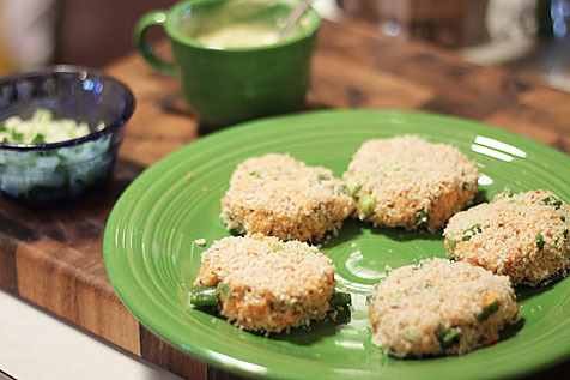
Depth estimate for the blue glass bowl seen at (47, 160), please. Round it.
66 cm
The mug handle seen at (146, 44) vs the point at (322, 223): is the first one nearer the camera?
No
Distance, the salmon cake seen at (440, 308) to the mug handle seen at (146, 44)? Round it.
33 cm
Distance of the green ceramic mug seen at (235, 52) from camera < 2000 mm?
Yes
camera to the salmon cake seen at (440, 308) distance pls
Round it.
54 cm
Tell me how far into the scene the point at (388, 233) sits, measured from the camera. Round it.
63 cm
